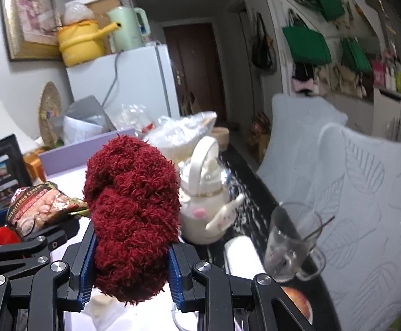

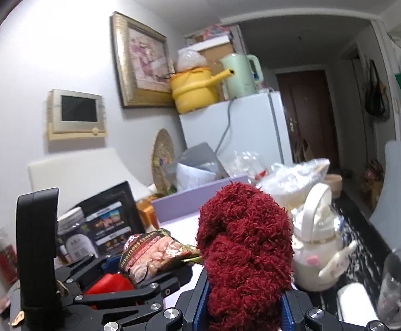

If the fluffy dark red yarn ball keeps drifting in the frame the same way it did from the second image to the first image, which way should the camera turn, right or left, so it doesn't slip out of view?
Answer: left
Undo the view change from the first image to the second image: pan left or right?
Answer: right
